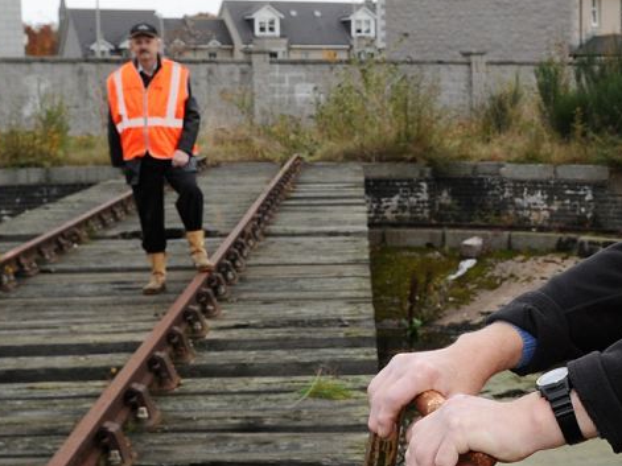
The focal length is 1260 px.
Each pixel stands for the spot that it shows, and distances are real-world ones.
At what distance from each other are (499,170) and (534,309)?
1276 cm

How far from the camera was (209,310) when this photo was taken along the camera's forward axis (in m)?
8.25

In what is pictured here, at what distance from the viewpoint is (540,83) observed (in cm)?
1680

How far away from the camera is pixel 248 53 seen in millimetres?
22271

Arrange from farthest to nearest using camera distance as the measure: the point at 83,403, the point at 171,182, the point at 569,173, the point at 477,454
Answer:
the point at 569,173, the point at 171,182, the point at 83,403, the point at 477,454

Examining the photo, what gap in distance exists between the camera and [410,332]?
11760 millimetres

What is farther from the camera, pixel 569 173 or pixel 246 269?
pixel 569 173

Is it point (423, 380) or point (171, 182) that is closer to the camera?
point (423, 380)

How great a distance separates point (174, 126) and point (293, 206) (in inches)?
196

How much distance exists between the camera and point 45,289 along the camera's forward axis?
29.8ft

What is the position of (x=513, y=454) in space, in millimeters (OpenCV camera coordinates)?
(258, 283, 1591)

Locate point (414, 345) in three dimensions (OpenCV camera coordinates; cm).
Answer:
(97, 105, 1174)

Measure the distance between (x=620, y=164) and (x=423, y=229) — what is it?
235cm

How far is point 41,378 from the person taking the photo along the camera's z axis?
6.74 m

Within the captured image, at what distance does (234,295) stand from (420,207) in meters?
6.53

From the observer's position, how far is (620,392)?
158 centimetres

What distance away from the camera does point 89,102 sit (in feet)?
68.5

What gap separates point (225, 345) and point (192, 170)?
1.59m

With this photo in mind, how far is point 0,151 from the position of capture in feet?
54.8

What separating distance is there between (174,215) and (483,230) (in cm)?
385

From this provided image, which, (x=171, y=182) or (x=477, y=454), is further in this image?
(x=171, y=182)

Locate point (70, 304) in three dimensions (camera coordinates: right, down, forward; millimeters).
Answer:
(-1616, 483, 8517)

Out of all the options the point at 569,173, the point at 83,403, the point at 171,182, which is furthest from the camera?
the point at 569,173
